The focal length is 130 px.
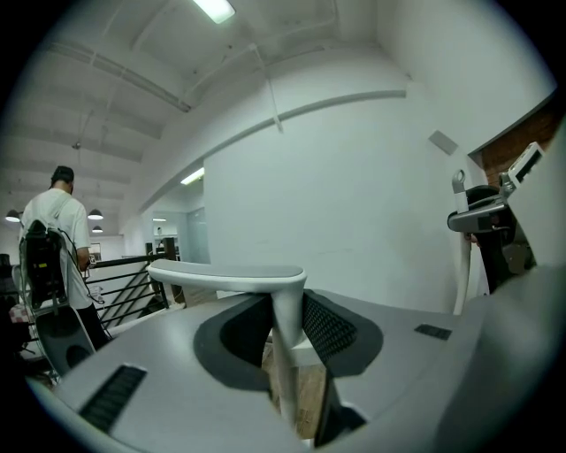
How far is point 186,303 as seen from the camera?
1993 millimetres

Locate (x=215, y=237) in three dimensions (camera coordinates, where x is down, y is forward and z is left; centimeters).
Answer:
(13.5, 129.2, 71.9)

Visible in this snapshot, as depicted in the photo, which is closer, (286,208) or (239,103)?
(286,208)

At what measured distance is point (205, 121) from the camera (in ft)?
4.474

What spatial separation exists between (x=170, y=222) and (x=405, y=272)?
591.4 cm

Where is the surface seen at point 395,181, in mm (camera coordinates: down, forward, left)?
(-300, 752, -776)

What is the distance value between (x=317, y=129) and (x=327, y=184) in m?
0.488

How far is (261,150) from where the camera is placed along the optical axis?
3.666ft

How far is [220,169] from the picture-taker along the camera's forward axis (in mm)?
1287

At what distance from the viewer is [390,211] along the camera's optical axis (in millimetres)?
770

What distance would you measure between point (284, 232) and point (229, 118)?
141.9 cm

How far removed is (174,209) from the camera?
375.6 centimetres

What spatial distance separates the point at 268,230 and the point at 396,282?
1048 mm

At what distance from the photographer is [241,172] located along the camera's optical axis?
46.72 inches

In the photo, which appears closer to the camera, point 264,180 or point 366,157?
point 366,157

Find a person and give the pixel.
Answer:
[74,215]

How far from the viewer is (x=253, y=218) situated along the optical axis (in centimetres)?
113.3

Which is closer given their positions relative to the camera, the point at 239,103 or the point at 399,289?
the point at 399,289
